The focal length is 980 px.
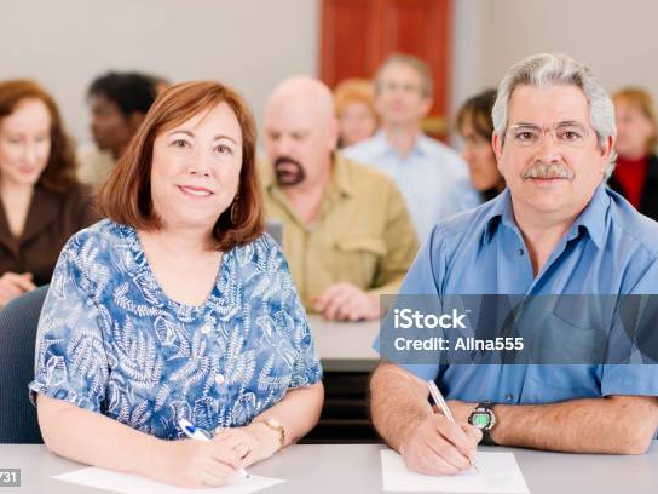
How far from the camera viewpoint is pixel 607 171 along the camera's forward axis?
6.66ft

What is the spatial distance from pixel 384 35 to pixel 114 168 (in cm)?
604

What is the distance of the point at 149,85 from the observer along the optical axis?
4627 mm

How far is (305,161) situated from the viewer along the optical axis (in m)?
3.54

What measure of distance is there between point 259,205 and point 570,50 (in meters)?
5.66

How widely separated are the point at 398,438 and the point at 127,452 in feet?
1.58

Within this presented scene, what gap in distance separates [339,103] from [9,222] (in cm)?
327

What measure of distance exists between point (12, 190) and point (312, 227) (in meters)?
1.05

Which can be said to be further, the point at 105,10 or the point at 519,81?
the point at 105,10

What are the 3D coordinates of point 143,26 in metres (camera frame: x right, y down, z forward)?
(-1.40, -1.67, 7.35)

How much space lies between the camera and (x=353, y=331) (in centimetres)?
287

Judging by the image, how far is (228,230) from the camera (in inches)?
78.9

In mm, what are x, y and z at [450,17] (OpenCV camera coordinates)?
(950, -1792, 7637)

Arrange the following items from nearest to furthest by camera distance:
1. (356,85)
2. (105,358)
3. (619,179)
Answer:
(105,358)
(619,179)
(356,85)

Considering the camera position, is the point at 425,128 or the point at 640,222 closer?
the point at 640,222

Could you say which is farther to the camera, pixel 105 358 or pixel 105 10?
pixel 105 10

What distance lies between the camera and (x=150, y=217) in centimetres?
192

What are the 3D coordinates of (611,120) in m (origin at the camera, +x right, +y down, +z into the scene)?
(0.56, -0.25, 1.94)

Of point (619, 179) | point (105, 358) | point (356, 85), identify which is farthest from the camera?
point (356, 85)

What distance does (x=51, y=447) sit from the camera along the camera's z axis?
5.50 feet

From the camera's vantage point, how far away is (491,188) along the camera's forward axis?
340cm

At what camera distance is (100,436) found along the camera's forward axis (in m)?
1.63

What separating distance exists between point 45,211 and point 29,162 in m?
0.17
